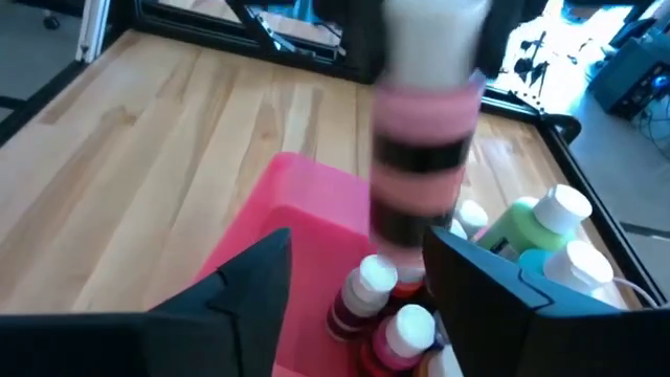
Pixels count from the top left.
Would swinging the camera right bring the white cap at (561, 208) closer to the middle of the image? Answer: yes
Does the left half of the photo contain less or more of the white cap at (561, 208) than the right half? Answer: less
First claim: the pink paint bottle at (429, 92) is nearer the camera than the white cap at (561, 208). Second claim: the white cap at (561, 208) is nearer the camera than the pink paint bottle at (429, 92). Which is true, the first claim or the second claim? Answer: the first claim
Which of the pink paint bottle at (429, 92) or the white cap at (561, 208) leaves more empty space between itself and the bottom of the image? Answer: the pink paint bottle
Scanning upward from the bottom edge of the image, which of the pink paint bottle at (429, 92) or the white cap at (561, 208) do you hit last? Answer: the pink paint bottle
